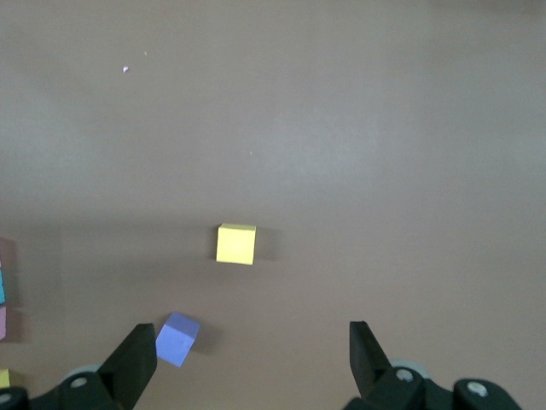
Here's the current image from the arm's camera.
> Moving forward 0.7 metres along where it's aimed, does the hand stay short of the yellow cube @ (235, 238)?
nope
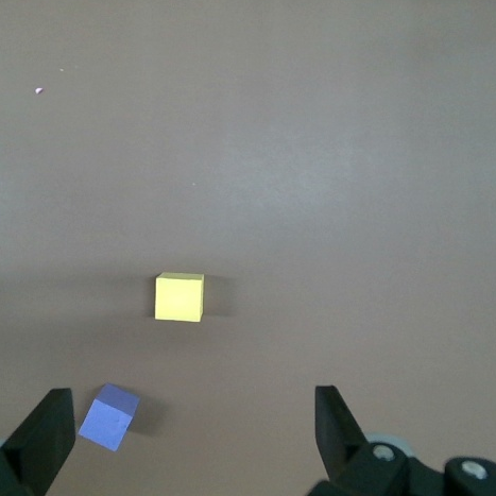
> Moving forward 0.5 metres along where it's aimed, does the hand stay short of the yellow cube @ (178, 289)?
nope
